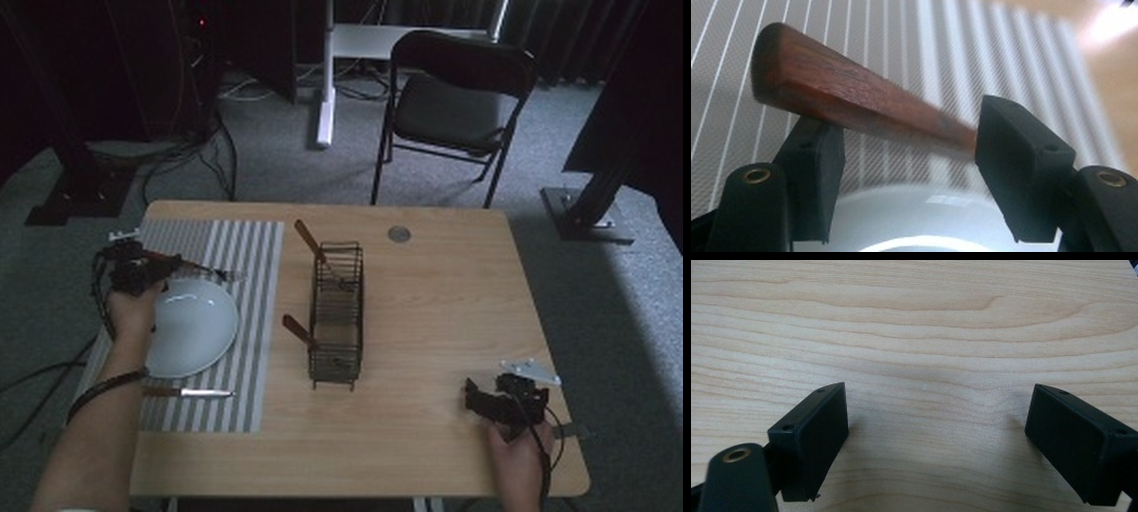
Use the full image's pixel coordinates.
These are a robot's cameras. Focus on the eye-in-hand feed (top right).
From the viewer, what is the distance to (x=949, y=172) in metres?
0.181

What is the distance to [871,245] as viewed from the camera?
0.456ft

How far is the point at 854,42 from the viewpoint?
7.75 inches

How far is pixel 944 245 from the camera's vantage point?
0.503 feet

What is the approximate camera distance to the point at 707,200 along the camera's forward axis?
129mm

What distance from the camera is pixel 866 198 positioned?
5.36 inches

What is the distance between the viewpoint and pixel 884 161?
0.168m

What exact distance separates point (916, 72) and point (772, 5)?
0.097 meters

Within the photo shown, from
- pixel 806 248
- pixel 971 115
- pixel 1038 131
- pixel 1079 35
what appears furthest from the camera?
pixel 1079 35

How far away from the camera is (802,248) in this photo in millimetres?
116

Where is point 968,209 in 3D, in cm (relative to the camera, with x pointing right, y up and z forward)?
(2.4, -3.9, 15.5)

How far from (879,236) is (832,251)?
0.070 feet

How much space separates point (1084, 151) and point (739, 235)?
23.0 centimetres

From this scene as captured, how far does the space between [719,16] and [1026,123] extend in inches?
6.67

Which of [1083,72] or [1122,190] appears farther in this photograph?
[1083,72]

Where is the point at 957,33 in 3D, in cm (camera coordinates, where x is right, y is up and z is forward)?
(3.1, 6.8, 23.8)

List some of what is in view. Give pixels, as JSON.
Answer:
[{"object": "red-brown handle", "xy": [827, 83]}]

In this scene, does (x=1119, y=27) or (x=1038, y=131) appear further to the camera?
(x=1119, y=27)
